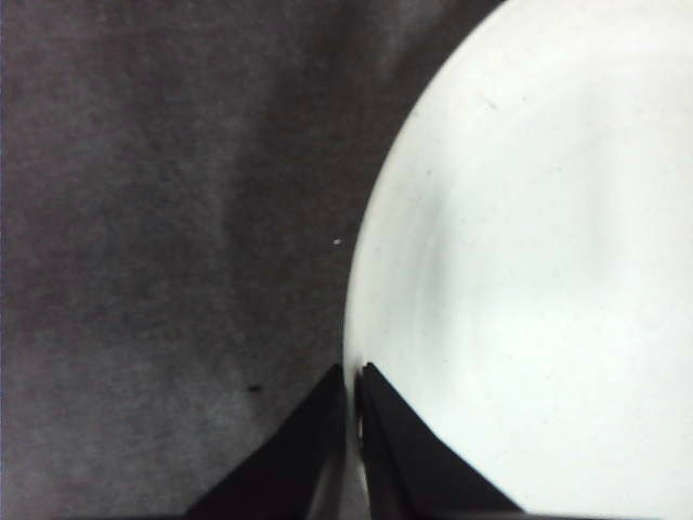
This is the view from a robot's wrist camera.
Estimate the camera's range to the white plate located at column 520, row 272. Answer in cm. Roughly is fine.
14
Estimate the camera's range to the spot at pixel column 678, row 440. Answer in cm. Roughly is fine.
16
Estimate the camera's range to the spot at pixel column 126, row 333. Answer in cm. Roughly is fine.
13
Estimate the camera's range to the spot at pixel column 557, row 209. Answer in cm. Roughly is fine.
14
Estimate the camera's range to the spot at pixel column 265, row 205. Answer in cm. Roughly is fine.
14
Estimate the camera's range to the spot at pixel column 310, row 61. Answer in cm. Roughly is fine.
13
